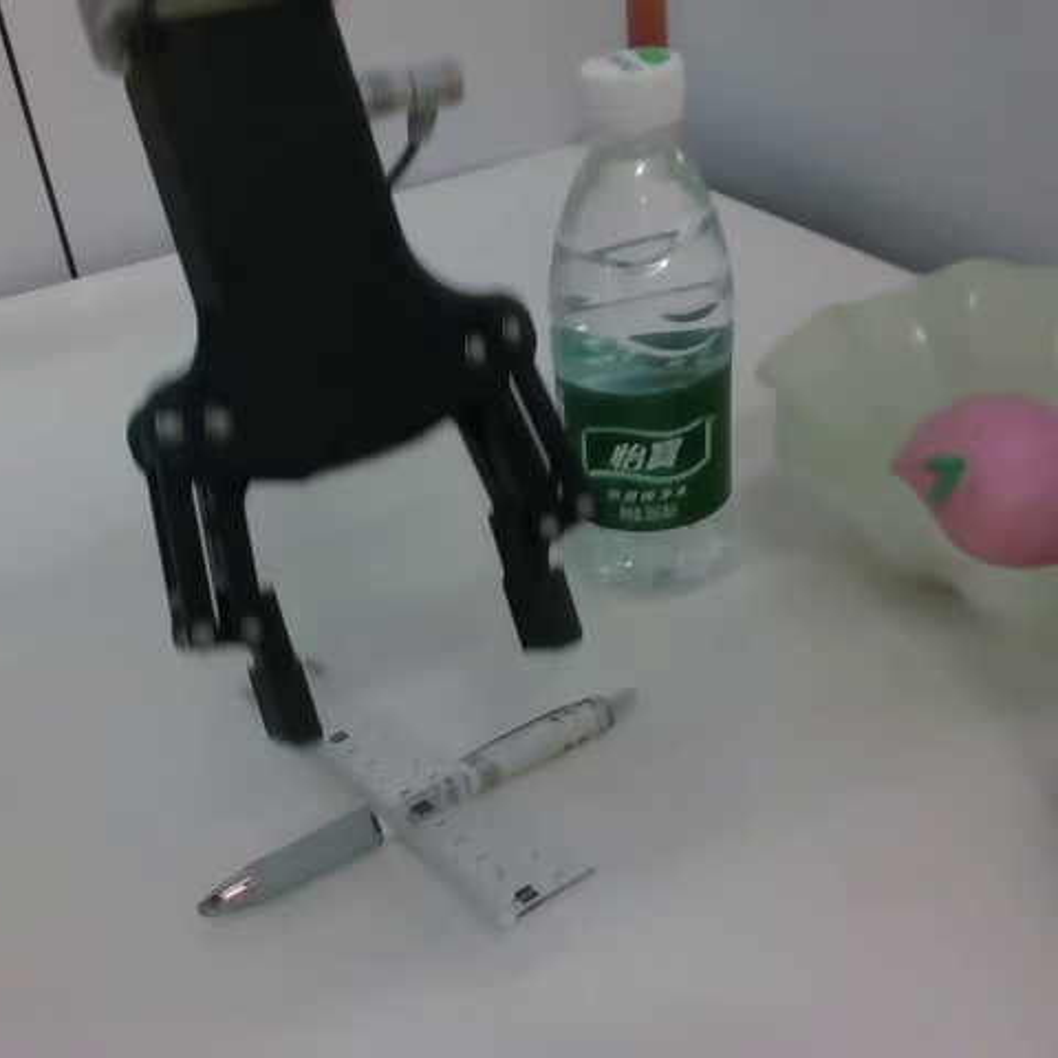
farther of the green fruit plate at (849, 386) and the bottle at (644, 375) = green fruit plate
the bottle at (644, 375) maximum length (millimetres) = 182
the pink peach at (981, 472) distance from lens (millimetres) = 424
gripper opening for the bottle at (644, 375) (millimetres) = 58
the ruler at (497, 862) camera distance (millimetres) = 368
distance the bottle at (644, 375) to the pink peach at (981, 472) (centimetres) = 11
